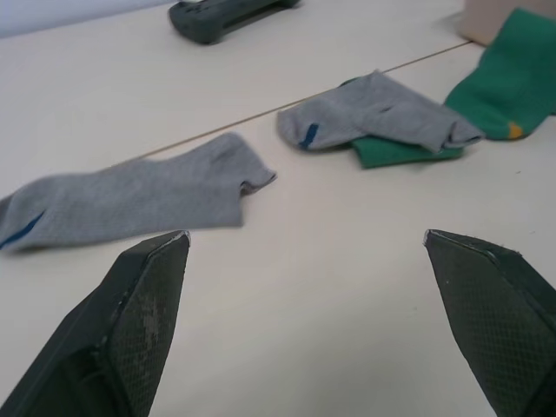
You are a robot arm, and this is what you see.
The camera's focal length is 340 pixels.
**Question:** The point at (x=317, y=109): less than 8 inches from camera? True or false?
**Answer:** False.

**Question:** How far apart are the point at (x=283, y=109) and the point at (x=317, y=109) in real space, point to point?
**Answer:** 1.7 inches.

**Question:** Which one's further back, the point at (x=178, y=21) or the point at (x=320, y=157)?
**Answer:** The point at (x=178, y=21).

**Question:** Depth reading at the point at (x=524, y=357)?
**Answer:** 2.5 inches.

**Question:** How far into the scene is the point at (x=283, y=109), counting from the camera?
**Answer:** 13.5 inches.

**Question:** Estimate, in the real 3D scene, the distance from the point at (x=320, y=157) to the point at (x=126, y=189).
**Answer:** 6.2 inches.

